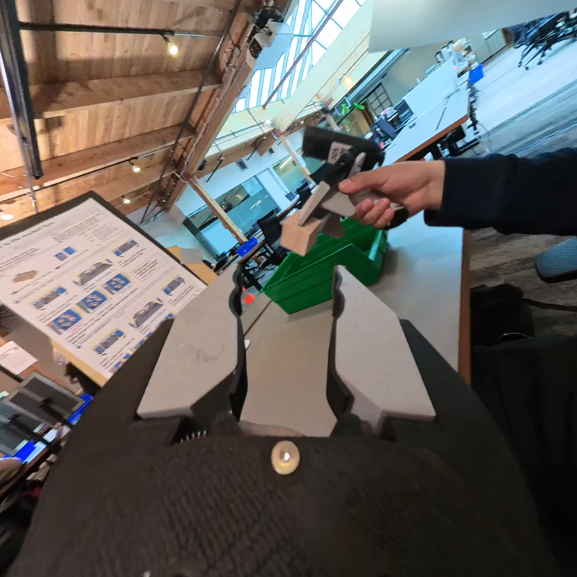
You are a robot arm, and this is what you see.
the spot at 51,46 z-depth ... 232.8 centimetres
the spot at 395,338 depth ... 8.4 centimetres
depth at the spot at 369,396 ... 6.5 centimetres
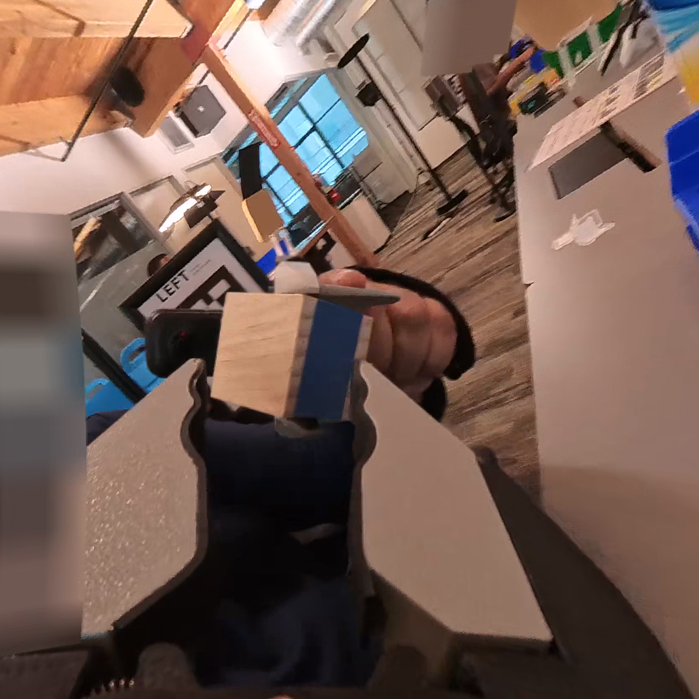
the spot at 507,337 z-depth ... 227.4 centimetres
the spot at 263,641 depth ... 31.9 centimetres
depth at the spot at 586,184 ... 81.3 centimetres
